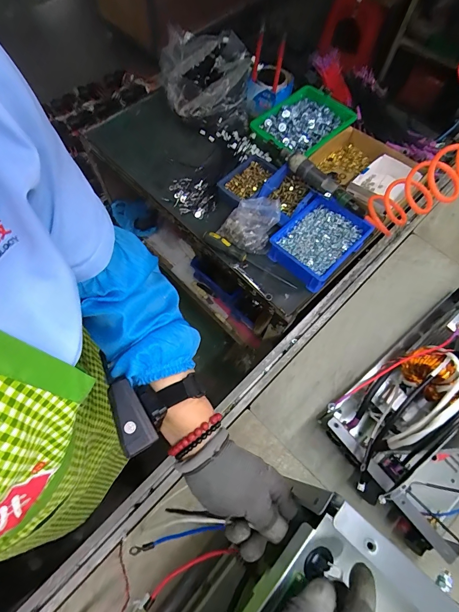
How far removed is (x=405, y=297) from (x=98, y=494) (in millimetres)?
769

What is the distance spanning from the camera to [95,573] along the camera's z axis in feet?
1.72

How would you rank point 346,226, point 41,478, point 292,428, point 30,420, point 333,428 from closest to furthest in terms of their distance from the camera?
1. point 30,420
2. point 41,478
3. point 333,428
4. point 292,428
5. point 346,226

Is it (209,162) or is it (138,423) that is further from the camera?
(209,162)

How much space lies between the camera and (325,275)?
2.294ft

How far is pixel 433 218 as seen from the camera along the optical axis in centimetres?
85.6

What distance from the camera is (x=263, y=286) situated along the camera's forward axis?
727mm

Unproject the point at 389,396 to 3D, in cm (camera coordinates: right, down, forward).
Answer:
(26.9, 15.2, 55.4)

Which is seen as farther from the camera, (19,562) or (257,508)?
(19,562)

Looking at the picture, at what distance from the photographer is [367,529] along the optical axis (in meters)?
0.23

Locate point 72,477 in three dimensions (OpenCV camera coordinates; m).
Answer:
(-0.185, 0.202, 0.389)

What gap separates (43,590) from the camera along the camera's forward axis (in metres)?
0.52

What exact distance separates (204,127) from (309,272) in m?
0.52

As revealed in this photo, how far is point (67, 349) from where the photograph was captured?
9.65 inches

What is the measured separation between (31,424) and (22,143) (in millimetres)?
179

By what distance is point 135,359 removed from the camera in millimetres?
319

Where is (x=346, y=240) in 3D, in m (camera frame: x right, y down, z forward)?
(0.260, -0.145, 0.732)

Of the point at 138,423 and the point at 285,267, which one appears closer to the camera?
the point at 138,423

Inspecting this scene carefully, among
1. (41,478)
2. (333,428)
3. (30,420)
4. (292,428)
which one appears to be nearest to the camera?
(30,420)

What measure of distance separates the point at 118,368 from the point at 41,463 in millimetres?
101

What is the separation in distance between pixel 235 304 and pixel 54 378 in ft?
2.92

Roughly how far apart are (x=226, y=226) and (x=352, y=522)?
0.62 metres

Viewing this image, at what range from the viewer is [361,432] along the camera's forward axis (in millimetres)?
616
